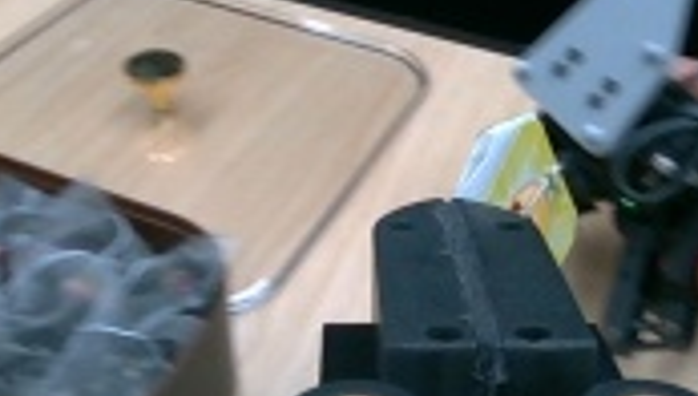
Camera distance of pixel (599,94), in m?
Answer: 0.310 m
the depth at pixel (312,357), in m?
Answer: 0.377 m
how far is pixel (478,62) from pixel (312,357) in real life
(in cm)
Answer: 25.6 cm
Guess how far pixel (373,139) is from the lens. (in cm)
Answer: 49.4 cm
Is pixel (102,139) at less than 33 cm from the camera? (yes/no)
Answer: No
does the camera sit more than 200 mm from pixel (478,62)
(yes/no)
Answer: Yes
